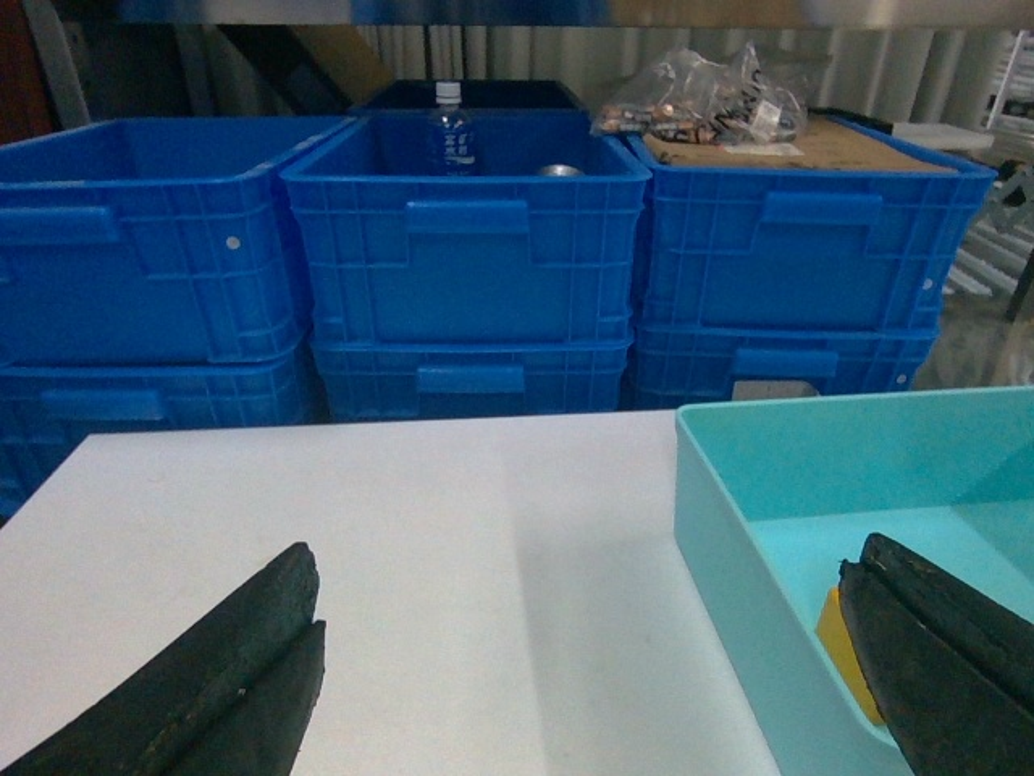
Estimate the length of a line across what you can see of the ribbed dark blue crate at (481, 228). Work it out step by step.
Actual size ≈ 28.9 cm
Edges: (303, 230), (634, 227)
Size in the image = sqrt((634 - 303)^2 + (230 - 227)^2) = 331 px
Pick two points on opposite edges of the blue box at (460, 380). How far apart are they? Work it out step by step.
Actual size ≈ 29.2 cm
Edges: (324, 381), (619, 380)
Size in the image = sqrt((619 - 324)^2 + (381 - 380)^2) = 295 px
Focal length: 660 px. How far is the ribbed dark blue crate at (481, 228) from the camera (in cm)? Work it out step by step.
Depth = focal length * actual size / size in the image = 660 * 28.9 / 331 = 57.6 cm
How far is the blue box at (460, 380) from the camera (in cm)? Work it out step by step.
Depth = focal length * actual size / size in the image = 660 * 29.2 / 295 = 65.3 cm
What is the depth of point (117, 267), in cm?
53.1
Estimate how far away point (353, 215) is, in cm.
55.6
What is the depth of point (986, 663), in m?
0.08
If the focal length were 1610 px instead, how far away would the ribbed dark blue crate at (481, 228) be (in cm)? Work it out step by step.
Depth = focal length * actual size / size in the image = 1610 * 28.9 / 331 = 140.6 cm
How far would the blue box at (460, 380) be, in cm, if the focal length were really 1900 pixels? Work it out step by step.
Depth = focal length * actual size / size in the image = 1900 * 29.2 / 295 = 188.1 cm
